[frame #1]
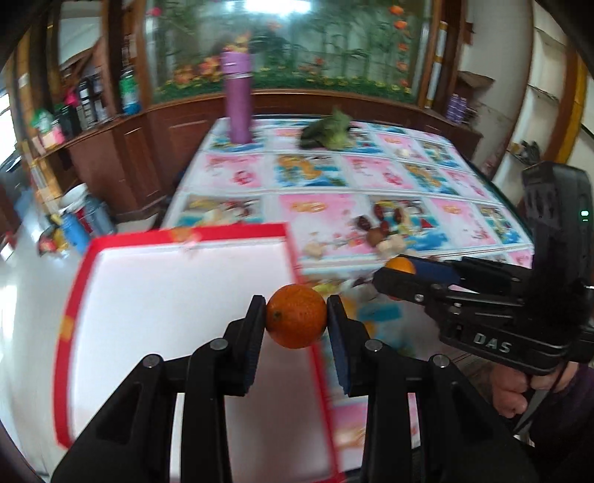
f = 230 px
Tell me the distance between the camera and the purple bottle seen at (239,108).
It's 42.8 centimetres away.
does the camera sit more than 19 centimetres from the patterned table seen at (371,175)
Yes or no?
yes
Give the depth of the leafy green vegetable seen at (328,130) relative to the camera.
Roughly 43.5 centimetres from the viewpoint.
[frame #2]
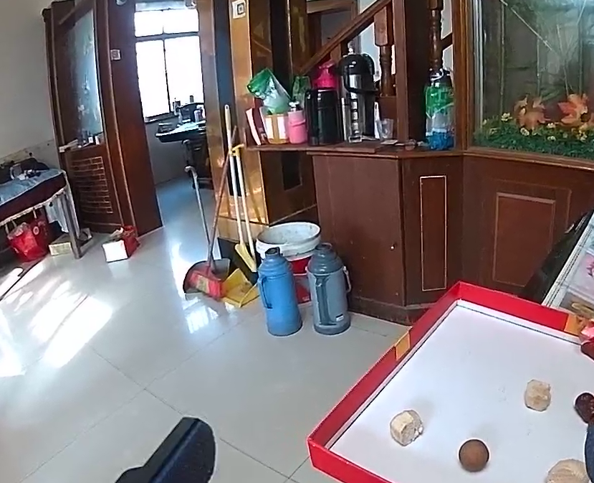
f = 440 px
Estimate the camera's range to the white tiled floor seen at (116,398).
160.3 centimetres from the camera.
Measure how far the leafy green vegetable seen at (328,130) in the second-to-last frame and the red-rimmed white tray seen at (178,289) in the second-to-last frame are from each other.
41.2 centimetres or so.
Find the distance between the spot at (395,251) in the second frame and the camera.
Its depth is about 170.4 centimetres.
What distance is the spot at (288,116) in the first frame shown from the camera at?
The spot at (288,116) in the first frame shown sits about 62.8 centimetres away.
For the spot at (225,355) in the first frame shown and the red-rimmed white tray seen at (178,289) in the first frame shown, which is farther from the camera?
The red-rimmed white tray seen at (178,289) in the first frame shown is the more distant one.
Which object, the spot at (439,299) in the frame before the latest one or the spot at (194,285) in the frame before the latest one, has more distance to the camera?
Looks like the spot at (194,285) in the frame before the latest one.
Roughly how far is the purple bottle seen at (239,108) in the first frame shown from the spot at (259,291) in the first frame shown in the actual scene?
I'd say 41.0 centimetres.
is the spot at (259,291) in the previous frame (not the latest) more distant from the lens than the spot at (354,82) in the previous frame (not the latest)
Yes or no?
no
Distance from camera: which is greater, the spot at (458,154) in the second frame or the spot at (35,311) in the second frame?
Looks like the spot at (35,311) in the second frame.
